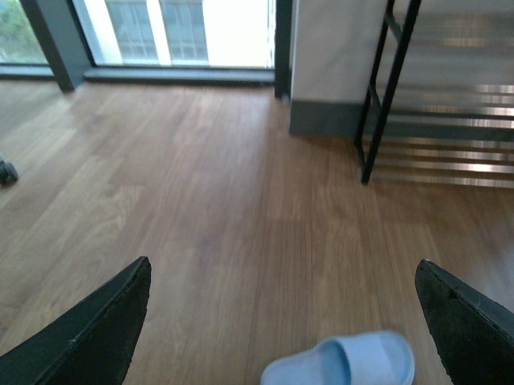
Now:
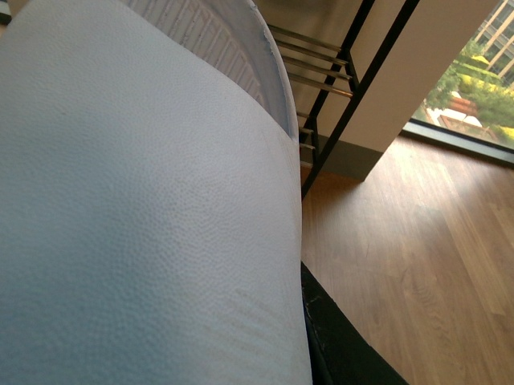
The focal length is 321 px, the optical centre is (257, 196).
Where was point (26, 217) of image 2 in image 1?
out of view
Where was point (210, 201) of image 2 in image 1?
out of view
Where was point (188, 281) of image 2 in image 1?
out of view
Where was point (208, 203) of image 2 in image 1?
out of view
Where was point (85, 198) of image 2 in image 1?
out of view
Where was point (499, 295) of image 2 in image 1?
out of view
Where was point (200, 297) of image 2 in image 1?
out of view
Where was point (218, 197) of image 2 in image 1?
out of view
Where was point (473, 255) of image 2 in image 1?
out of view
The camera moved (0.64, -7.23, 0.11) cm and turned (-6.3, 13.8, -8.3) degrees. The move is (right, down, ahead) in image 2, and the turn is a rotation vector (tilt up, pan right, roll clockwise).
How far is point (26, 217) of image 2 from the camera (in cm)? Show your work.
Same point in image 1: out of view, so can't triangulate
Depth by eye ≈ 5.9 cm
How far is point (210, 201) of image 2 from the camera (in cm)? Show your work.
Same point in image 1: out of view, so can't triangulate
Depth by eye ≈ 6.3 cm
